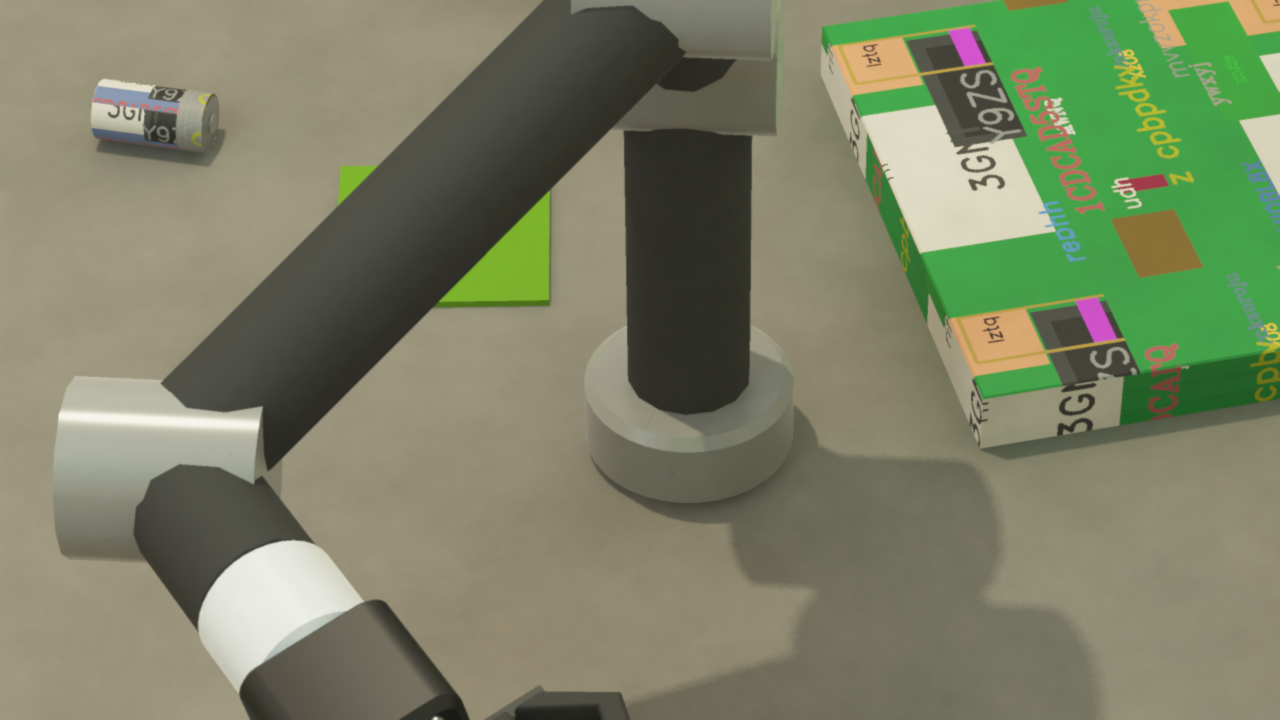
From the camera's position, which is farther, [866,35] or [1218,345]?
[866,35]

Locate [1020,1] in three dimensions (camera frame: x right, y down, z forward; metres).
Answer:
(0.167, -0.157, 1.801)

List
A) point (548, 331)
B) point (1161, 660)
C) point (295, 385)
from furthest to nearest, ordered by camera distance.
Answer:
point (548, 331) > point (1161, 660) > point (295, 385)

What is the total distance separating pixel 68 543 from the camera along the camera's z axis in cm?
139.5

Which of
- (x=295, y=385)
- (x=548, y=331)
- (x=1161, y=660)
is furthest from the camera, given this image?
(x=548, y=331)

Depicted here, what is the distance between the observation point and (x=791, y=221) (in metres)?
1.734

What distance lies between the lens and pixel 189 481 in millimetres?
1373

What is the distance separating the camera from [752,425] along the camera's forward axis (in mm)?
1590

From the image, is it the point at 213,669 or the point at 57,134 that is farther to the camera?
the point at 57,134

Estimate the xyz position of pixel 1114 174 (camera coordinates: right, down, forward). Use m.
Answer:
(0.198, -0.077, 1.711)

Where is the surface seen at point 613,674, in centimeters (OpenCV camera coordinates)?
(-1.0, 11.8, 153.8)

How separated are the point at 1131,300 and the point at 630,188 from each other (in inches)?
9.27

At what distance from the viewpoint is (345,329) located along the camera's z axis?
4.564ft

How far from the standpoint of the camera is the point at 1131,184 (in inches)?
67.16

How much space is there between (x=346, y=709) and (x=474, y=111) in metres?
0.223

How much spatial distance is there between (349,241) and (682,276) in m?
0.192

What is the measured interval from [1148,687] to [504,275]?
34.0 centimetres

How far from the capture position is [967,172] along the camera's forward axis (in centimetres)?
171.3

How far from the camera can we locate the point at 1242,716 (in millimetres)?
1519

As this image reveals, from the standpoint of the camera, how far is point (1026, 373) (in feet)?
5.313

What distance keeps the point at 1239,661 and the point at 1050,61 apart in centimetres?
33.6
